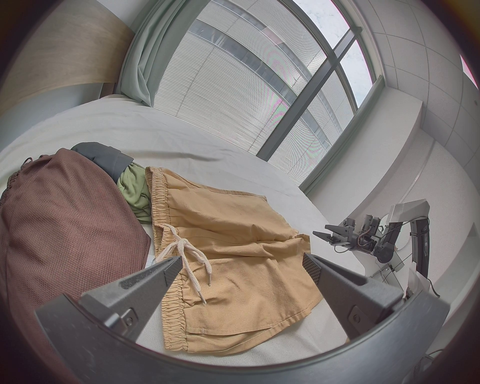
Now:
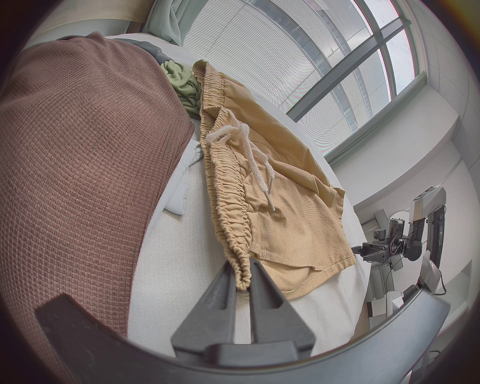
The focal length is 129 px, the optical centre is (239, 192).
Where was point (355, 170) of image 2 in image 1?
[336, 186]
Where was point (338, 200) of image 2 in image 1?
[303, 245]
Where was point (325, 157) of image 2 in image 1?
[303, 183]
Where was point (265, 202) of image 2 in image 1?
[199, 299]
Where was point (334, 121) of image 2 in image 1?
[306, 146]
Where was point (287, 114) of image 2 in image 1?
[261, 150]
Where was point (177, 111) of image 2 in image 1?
[135, 234]
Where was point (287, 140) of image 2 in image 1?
[230, 226]
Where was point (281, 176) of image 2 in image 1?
[227, 260]
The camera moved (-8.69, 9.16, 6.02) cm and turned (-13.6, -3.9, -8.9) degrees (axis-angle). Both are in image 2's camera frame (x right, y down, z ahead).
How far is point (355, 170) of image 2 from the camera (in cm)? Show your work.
Same point in image 1: (336, 186)
Lens distortion: too large to triangulate
Depth by eye ≈ 148.4 cm
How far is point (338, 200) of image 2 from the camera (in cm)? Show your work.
Same point in image 1: (303, 245)
Lens distortion: too large to triangulate
Depth by eye ≈ 36.0 cm
